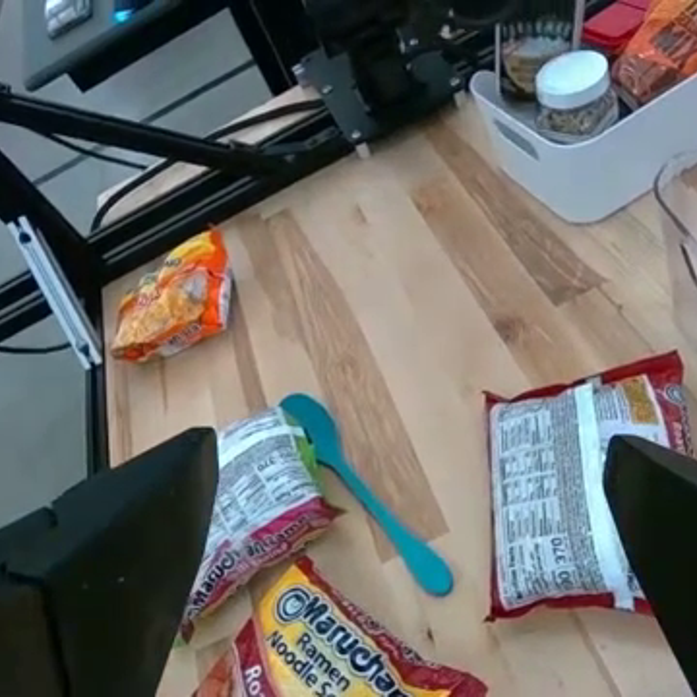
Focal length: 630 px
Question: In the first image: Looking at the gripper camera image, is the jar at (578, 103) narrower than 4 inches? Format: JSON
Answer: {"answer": true}

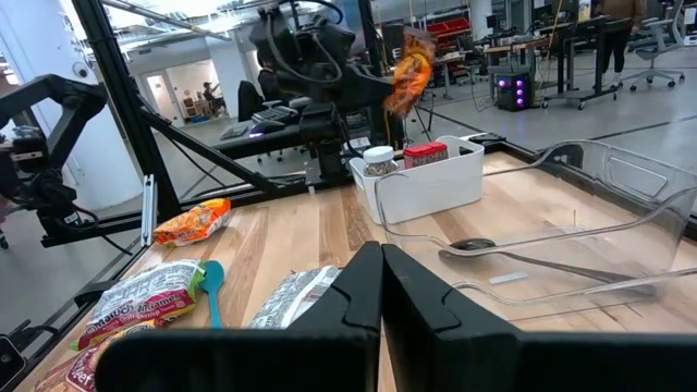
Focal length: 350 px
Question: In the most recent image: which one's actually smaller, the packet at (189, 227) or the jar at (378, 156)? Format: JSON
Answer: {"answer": "jar"}

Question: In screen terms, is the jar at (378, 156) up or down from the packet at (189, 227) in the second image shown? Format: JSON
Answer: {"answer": "up"}

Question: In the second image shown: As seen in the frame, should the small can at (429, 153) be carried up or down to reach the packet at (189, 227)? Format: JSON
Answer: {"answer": "down"}

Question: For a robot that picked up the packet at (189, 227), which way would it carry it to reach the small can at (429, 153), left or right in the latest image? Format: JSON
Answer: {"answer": "right"}

